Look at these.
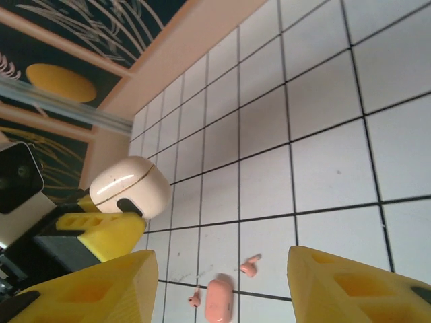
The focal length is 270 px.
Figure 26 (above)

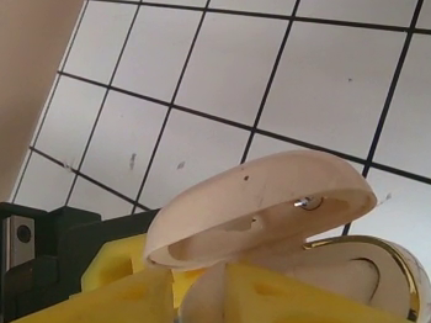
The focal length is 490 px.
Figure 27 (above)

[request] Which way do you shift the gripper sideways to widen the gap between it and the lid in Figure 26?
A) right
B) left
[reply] A)
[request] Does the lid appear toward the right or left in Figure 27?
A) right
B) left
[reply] A)
